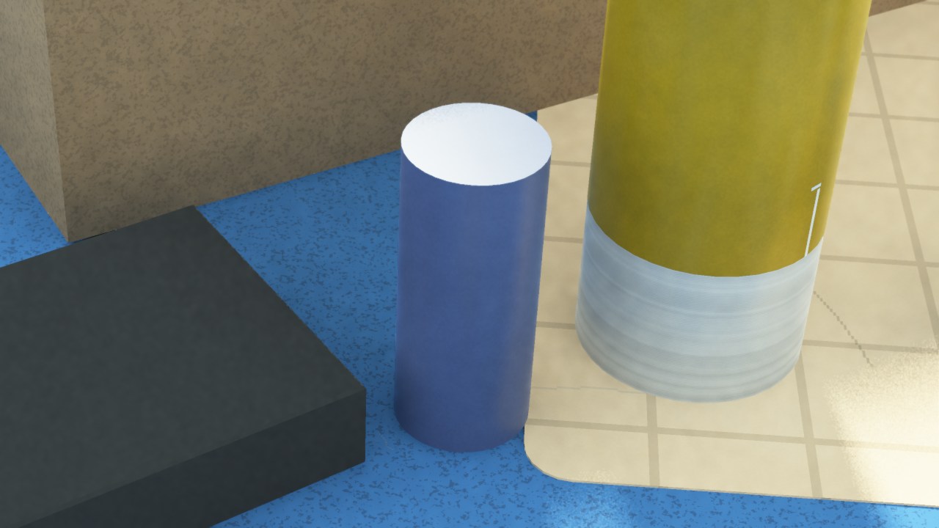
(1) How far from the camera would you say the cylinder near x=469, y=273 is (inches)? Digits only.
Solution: 16.1
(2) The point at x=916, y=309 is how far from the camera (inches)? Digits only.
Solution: 19.5
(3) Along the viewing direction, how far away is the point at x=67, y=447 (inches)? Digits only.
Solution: 15.8
